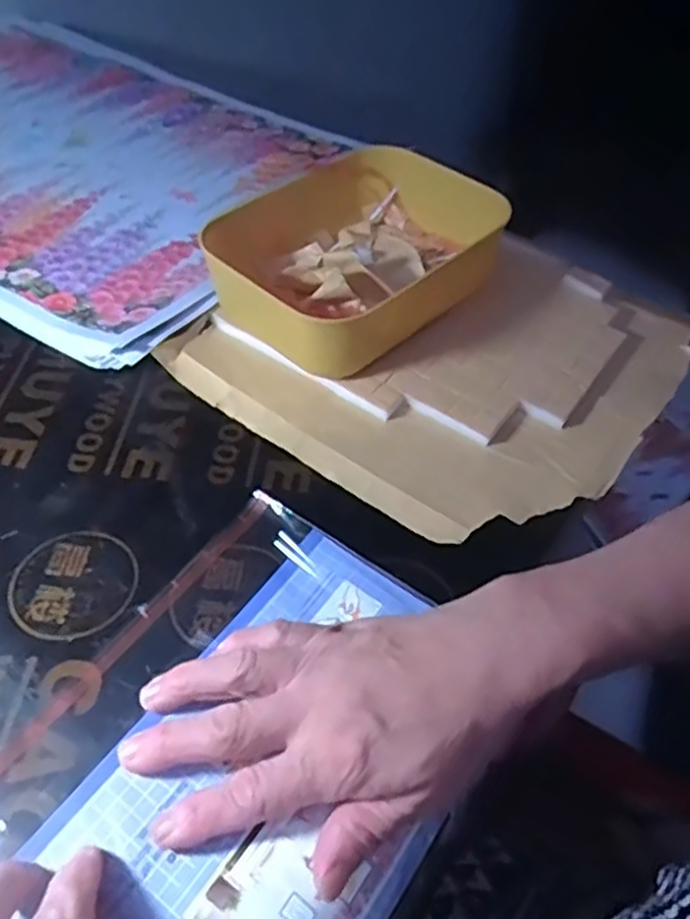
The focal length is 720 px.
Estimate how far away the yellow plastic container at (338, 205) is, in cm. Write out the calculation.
Edge pixels: (230, 323), (494, 189)
Actual span ≈ 19.9 cm
Span in the image = sqrt((494 - 230)^2 + (323 - 189)^2) = 296 px
Distance = focal length * actual span / span in the image = 720 * 19.9 / 296 = 48.4 cm
